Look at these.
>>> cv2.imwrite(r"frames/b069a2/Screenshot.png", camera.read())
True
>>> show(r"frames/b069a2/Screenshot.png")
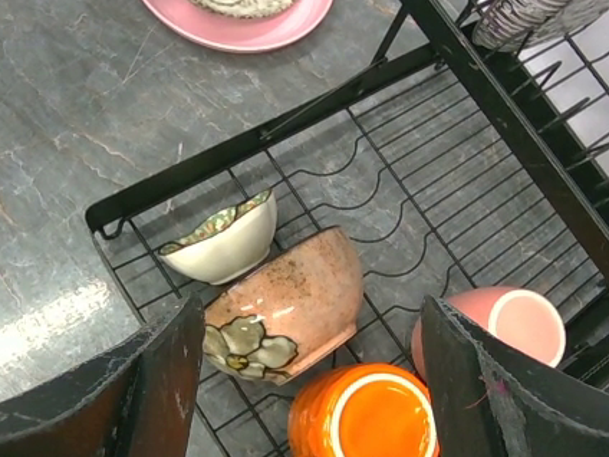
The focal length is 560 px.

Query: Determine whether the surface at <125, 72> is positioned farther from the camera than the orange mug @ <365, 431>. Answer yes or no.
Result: Yes
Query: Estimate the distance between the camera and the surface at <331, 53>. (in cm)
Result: Roughly 56.0 cm from the viewpoint.
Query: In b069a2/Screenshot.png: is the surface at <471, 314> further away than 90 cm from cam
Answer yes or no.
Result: No
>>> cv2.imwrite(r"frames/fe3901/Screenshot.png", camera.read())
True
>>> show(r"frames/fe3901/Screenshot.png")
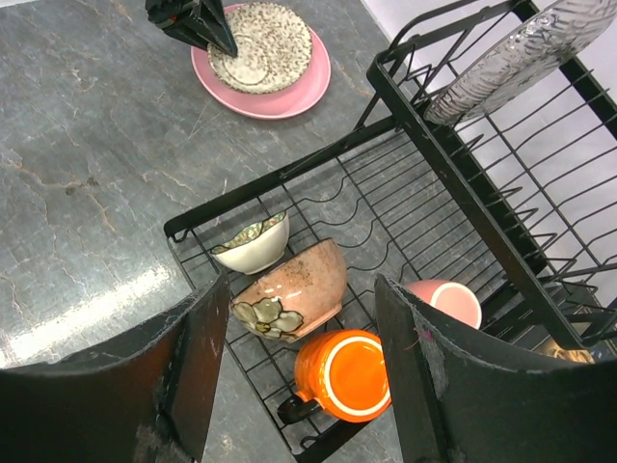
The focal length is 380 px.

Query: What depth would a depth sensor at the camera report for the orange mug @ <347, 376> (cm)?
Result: About 35.0 cm from the camera.
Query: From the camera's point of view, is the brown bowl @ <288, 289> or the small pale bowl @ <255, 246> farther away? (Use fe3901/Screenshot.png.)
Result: The small pale bowl, I'd say.
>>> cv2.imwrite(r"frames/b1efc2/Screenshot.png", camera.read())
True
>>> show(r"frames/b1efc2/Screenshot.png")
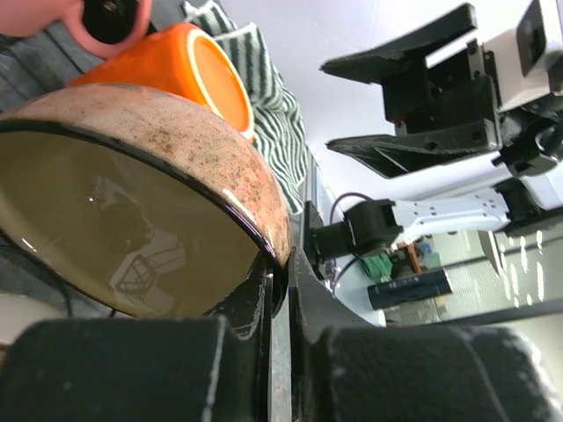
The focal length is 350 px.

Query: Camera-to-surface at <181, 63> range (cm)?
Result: 17.6 cm, roughly.
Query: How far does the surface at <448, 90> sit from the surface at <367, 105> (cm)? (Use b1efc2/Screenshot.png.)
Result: Looks like 50.4 cm.
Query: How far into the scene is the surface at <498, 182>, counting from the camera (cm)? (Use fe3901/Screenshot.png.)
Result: The camera is 61.7 cm from the surface at <498, 182>.
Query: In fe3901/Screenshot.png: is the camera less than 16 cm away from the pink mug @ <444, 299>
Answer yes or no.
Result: No
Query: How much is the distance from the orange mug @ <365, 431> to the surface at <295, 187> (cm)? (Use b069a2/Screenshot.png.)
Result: Best guess: 23.1 cm.
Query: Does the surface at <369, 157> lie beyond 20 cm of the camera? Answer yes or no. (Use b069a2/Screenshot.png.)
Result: Yes
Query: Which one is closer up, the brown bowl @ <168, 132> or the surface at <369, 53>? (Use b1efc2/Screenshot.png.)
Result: The nearer one is the brown bowl @ <168, 132>.
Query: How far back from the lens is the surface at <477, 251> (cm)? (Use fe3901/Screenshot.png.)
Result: Close to 55.4 cm.
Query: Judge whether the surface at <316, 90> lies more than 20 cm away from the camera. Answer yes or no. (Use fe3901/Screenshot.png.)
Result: Yes
